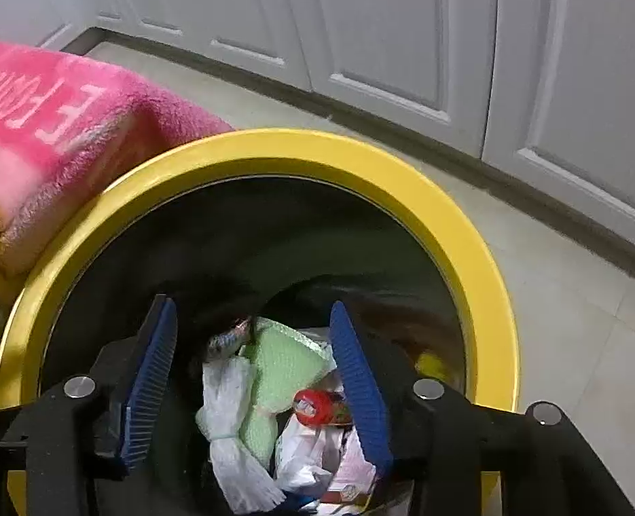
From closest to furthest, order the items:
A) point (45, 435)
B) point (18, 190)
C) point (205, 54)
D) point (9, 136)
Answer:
point (45, 435) → point (18, 190) → point (9, 136) → point (205, 54)

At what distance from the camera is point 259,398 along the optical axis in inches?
13.67

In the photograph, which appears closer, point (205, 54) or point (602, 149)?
point (602, 149)

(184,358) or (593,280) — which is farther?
(593,280)

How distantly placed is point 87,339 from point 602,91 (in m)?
0.62

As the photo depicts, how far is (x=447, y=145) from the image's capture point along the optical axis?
773 millimetres

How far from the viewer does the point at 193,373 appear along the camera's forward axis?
0.36 metres

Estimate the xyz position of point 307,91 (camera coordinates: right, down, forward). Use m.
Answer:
(-0.016, -0.405, 0.967)

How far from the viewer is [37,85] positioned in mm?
253

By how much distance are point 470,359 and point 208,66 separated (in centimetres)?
117.0

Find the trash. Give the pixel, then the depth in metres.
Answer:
[257, 411], 0.342 metres

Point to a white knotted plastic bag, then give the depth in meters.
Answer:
[232, 438], 0.323 meters

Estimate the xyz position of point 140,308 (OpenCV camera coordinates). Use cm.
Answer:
(-12.9, 4.0, 28.9)

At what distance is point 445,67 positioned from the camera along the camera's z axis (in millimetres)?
581

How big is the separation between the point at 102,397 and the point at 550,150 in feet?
2.19

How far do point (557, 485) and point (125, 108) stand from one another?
0.27 meters

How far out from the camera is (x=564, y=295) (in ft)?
2.05

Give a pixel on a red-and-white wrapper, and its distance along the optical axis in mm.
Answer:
(315, 403), 322 mm

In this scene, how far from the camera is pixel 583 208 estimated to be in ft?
1.94

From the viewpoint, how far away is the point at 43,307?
213mm
